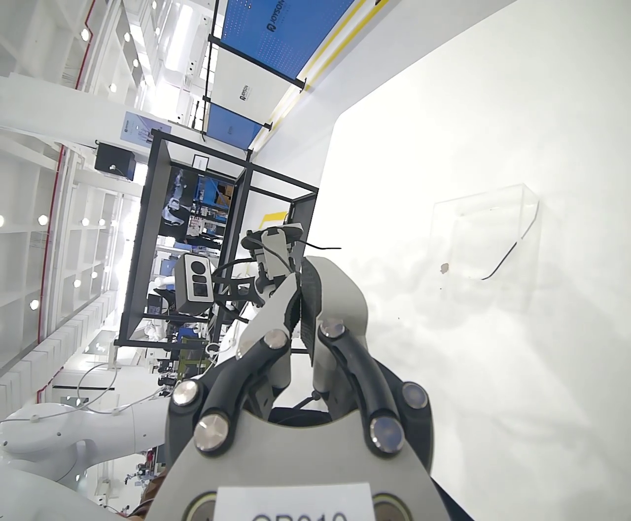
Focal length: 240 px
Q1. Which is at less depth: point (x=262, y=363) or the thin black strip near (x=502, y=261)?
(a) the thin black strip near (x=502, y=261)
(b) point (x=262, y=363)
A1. (b) point (x=262, y=363)

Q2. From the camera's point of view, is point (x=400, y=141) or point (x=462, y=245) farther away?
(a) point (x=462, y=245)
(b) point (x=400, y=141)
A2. (b) point (x=400, y=141)

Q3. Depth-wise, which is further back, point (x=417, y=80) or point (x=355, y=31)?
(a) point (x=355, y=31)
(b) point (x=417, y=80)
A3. (a) point (x=355, y=31)

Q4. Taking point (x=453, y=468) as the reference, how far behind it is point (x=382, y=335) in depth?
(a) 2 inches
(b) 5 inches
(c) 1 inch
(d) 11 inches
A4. (b) 5 inches

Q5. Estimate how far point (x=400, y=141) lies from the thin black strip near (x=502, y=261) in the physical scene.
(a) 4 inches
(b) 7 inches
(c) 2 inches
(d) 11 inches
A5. (d) 11 inches

